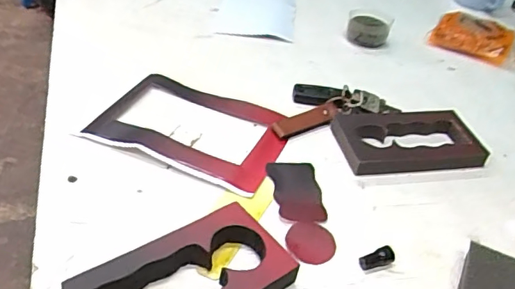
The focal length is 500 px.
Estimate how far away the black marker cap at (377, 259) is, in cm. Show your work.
Edges: (361, 268), (393, 251)
Physical size: about 3.0 cm
Apparent size = sqrt((393 - 361)^2 + (268 - 251)^2) = 36 px
Distance = focal length * physical size / apparent size = 500 * 3.0 / 36 = 41.7 cm
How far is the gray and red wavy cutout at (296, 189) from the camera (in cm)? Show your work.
Edges: (266, 165), (326, 220)
Physical size: about 7.5 cm
Apparent size = sqrt((326 - 266)^2 + (220 - 165)^2) = 81 px
Distance = focal length * physical size / apparent size = 500 * 7.5 / 81 = 46.3 cm
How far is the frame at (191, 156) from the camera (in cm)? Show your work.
Edges: (114, 102), (274, 161)
Physical size: about 17.9 cm
Apparent size = sqrt((274 - 114)^2 + (161 - 102)^2) = 171 px
Distance = focal length * physical size / apparent size = 500 * 17.9 / 171 = 52.3 cm
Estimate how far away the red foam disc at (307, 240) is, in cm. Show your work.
Edges: (285, 243), (335, 243)
Physical size: about 4.1 cm
Apparent size = 335 - 285 = 50 px
Distance = focal length * physical size / apparent size = 500 * 4.1 / 50 = 41.0 cm
